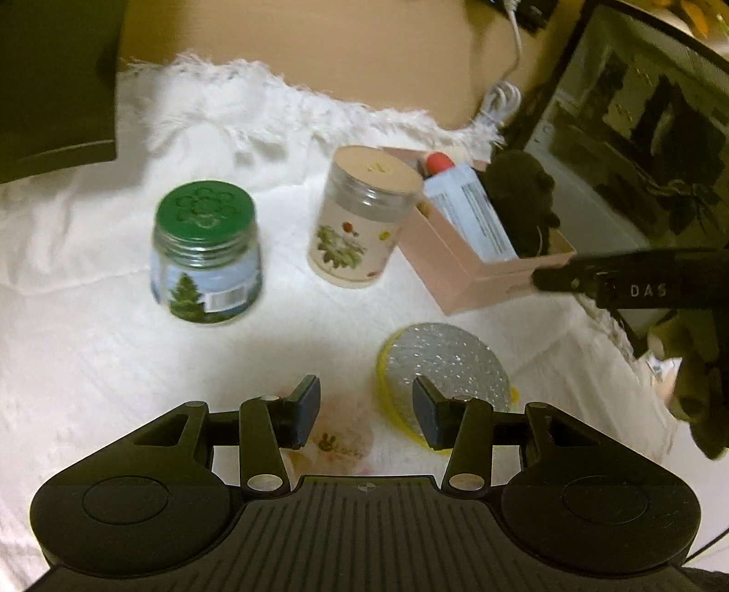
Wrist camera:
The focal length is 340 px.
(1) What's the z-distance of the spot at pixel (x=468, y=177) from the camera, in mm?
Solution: 337 mm
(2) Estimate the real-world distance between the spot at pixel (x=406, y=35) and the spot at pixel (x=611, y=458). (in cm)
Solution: 45.7 cm
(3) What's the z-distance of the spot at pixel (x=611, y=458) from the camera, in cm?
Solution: 5.7 cm
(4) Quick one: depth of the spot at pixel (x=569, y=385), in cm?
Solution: 29.4 cm
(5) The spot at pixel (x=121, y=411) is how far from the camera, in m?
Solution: 0.164 m
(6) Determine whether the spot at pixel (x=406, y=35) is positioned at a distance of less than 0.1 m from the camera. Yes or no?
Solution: no
